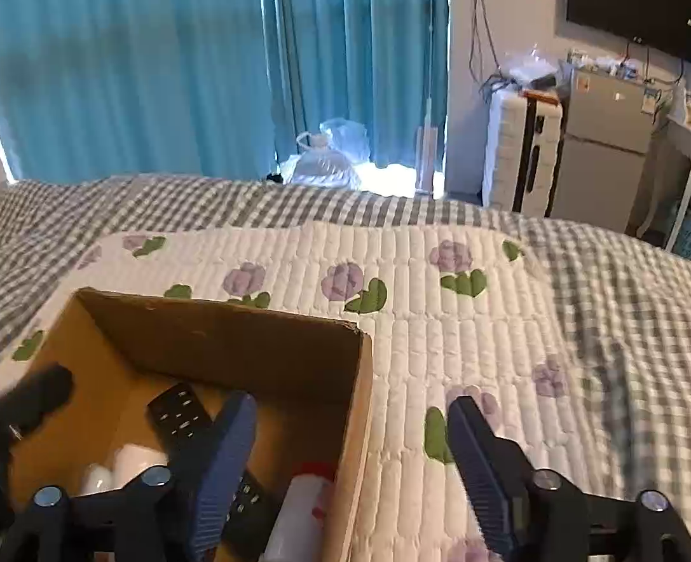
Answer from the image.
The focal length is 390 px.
| Euclidean distance the grey checked bedspread at (670, 285) to the surface at (109, 217) | 71.9 centimeters |
| est. distance the surface at (124, 206) to the floral quilt at (480, 316) | 49.0 centimeters |
| 3D dist the open cardboard box at (225, 330) to the red cap at (316, 470) | 10.5 centimeters |
| line length the surface at (522, 111) to the surface at (386, 178) | 93.7 centimeters |
| estimated depth of the grey checked bedspread at (670, 285) | 33.2 centimeters |
| the surface at (208, 329) camera depth | 24.0 centimeters |
